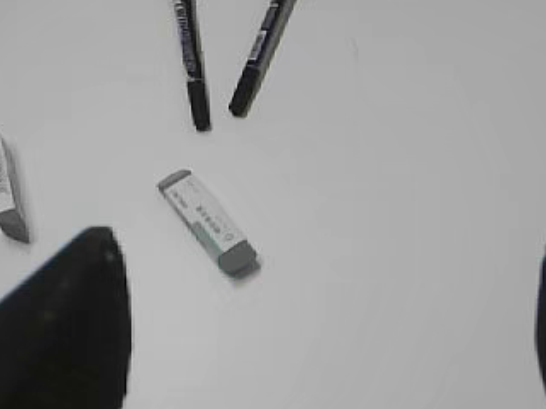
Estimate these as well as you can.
Judging by the camera image, is 'the gripper is not to the right of the eraser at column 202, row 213' true or false?
(A) true
(B) false
-> (B)
If the camera were rotated 180 degrees about its viewing axis, would the eraser appear to the right of the gripper?
(A) no
(B) yes
-> (B)
